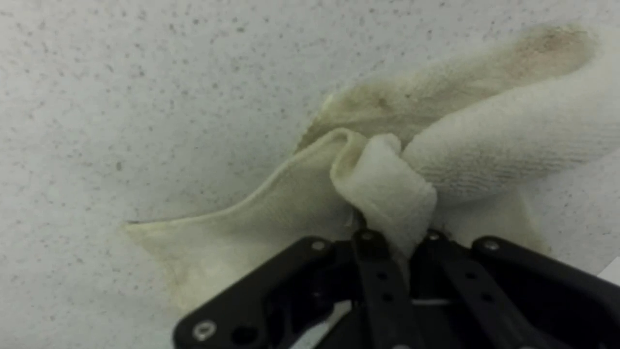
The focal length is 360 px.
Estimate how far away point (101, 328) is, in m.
0.20
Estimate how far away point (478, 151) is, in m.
0.14
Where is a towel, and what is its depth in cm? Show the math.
Position in the image: (425, 143)
Edge pixels: (356, 83), (409, 253)
Size in pixels = sqrt((409 - 356)^2 + (253 - 83)^2) = 178 px
Physical size: about 7.1 cm
Depth = focal length * physical size / size in pixels = 360 * 7.1 / 178 = 14.4 cm
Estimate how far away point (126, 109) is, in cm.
14.6
